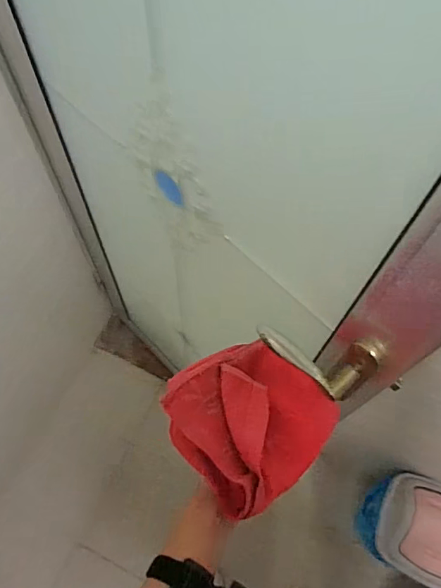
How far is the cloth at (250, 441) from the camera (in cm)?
50.8
